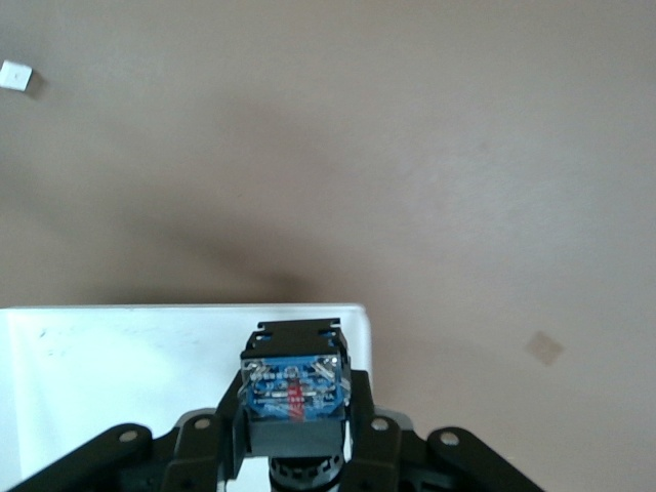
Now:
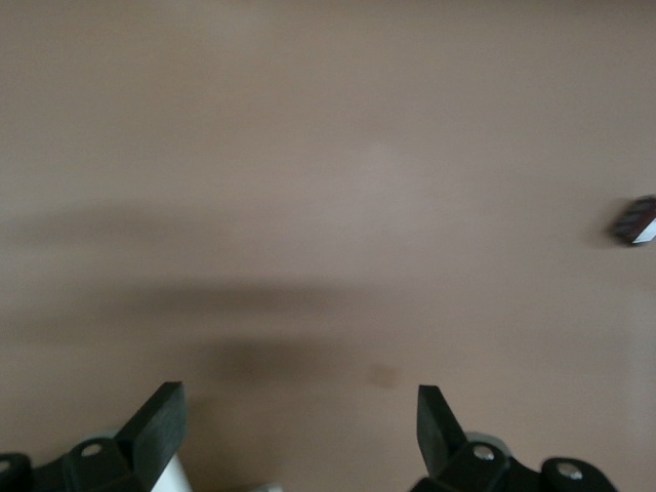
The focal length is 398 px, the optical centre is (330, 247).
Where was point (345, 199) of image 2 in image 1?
[596, 137]
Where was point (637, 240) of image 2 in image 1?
out of view
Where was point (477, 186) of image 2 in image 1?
out of view
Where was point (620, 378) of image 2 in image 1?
out of view
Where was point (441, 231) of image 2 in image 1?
out of view
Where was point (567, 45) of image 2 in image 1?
out of view
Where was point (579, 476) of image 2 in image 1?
on the gripper
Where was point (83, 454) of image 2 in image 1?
on the gripper
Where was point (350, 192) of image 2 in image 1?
[604, 130]
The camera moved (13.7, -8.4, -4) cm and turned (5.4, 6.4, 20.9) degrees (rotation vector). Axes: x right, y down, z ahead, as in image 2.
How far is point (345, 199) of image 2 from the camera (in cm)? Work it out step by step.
Same point in image 1: (596, 137)
Lens distortion: small
Corrected for the turn = (596, 137) rotated by (-5.4, -6.4, -20.9) degrees = (486, 109)
Shift in x = 486 − 345 = 141 px
Pixels from centre = 486 − 330 = 156 px
Depth = (focal length × move right − pixels from centre × move ahead) / shift = (398 × 13.7 − 156 × (-4)) / 141 = (5452.6 − (-624)) / 141 = 6076.6 / 141 = 43.1 cm
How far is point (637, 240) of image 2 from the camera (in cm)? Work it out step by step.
Same point in image 1: out of view, so can't triangulate
Depth by eye ≈ 40.9 cm
